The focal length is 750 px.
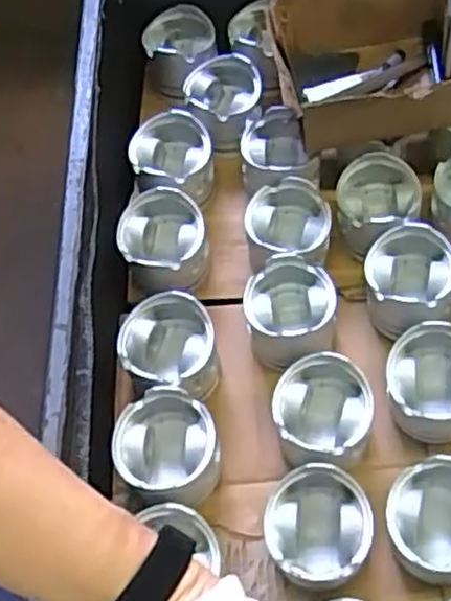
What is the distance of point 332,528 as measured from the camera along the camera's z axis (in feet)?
2.275

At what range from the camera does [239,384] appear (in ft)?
2.607

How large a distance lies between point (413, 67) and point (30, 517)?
68.0 cm

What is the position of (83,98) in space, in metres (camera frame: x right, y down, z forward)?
(-0.143, -0.207, 0.758)

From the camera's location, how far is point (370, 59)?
885 millimetres

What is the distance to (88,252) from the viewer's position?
68.2 cm

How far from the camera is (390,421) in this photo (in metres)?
0.749

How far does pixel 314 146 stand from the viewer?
31.71 inches

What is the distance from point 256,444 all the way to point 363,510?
14.6 cm

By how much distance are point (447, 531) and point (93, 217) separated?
0.431 metres

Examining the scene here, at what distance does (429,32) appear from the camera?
86.1 cm

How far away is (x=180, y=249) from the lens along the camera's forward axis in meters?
0.804

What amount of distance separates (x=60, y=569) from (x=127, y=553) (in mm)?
31

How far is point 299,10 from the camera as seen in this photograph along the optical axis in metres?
0.836

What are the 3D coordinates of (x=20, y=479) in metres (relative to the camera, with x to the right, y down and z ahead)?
(-0.094, 0.081, 0.366)

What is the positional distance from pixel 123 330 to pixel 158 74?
14.20 inches

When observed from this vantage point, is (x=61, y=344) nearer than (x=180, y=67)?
Yes

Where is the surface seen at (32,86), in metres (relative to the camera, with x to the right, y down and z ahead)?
(-0.416, -0.471, 1.633)

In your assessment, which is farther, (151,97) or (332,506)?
(151,97)

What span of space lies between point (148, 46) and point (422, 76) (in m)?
0.340

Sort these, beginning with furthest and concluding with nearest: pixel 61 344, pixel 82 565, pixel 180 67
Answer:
pixel 180 67 > pixel 61 344 > pixel 82 565

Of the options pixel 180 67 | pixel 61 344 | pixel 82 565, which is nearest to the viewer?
pixel 82 565
